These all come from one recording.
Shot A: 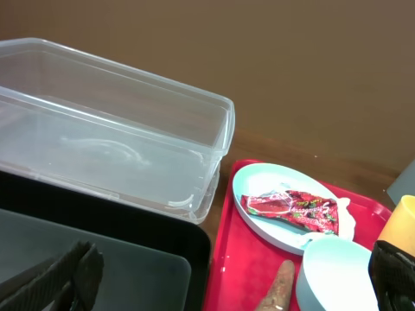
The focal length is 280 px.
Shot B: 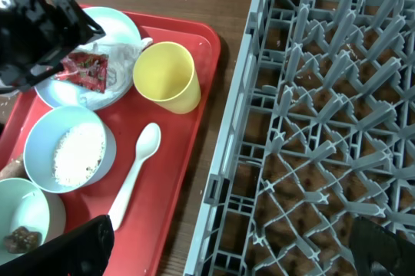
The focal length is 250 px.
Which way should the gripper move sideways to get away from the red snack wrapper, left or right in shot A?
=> left
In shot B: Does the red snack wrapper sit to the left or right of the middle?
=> left
